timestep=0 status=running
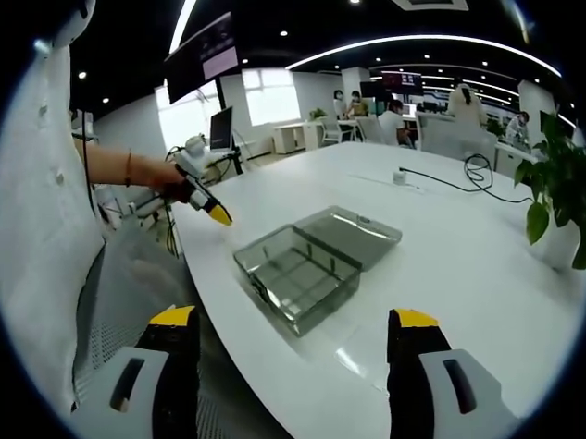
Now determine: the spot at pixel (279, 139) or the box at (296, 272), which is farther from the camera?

The spot at pixel (279, 139)

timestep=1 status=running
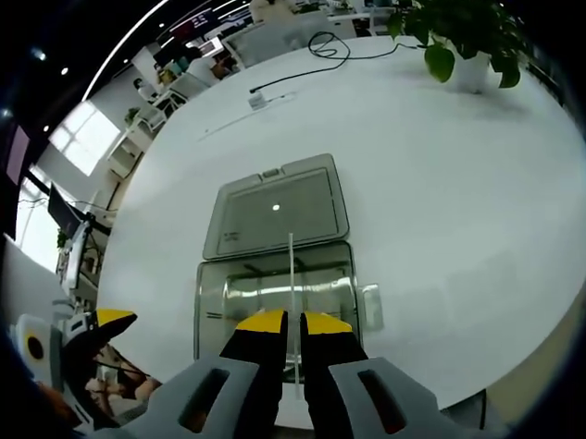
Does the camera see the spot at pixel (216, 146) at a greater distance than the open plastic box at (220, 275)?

Yes

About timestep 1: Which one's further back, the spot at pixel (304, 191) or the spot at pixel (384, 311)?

The spot at pixel (304, 191)

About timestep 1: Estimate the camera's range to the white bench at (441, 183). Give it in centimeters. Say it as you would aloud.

Nineteen centimetres

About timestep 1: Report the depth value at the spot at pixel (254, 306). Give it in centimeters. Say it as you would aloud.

Twenty centimetres

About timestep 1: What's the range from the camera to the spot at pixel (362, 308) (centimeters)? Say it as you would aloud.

Thirteen centimetres

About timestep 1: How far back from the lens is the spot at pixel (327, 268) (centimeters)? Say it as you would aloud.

Twenty centimetres

